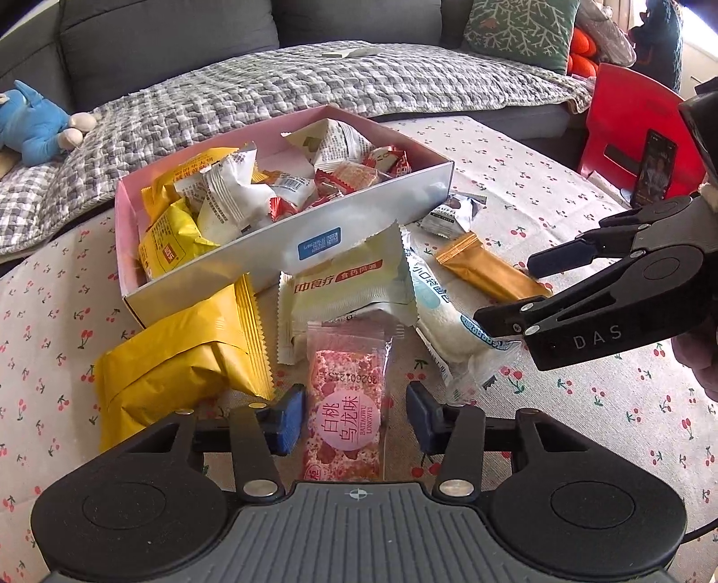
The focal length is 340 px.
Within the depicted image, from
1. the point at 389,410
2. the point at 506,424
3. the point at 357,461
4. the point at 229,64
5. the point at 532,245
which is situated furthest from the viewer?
the point at 229,64

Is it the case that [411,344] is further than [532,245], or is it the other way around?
[532,245]

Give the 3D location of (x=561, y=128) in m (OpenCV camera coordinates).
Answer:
(0.512, -0.462, 0.644)

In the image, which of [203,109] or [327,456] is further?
[203,109]

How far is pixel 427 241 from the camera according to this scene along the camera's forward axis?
24.5 cm

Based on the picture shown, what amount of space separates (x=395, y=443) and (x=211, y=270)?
13.5 centimetres

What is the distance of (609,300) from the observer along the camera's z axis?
0.102m

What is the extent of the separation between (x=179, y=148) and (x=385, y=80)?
301 mm

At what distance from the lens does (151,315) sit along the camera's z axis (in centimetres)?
16.8

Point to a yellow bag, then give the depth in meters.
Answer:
(179,354), 0.140 meters

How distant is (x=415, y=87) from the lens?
419 millimetres

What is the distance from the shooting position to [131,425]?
0.434 ft

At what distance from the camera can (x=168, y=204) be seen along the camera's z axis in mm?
236

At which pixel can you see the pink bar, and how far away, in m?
(348,403), 0.141 m

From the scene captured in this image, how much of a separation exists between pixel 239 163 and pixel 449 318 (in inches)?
7.57

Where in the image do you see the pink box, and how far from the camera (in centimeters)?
[283,261], 20.5 centimeters

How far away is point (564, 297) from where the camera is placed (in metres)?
0.126

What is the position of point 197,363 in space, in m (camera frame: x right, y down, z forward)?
(-0.074, 0.024, 0.139)

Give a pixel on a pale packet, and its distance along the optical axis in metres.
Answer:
[345,287], 0.177 metres

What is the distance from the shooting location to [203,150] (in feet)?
0.942

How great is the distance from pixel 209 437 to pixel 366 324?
0.316 ft
